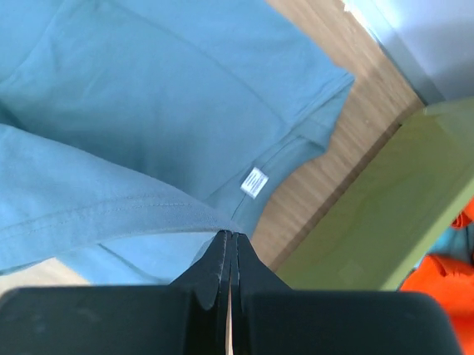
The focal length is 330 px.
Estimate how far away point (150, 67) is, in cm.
30.4
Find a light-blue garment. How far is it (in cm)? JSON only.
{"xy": [189, 93], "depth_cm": 31.8}
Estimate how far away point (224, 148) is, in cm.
33.8
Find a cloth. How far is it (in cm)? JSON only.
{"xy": [467, 288], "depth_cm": 35.2}
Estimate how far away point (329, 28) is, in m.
0.343
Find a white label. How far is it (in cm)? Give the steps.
Pixel: (255, 182)
Edge pixels: (247, 193), (262, 172)
Size in pixels = sqrt((262 - 247)^2 + (193 - 172)^2) = 26 px
Actual size: about 2.8 cm
Distance from the camera = focal length * actual size / size in pixels = 330 * 2.8 / 26 = 35.5 cm
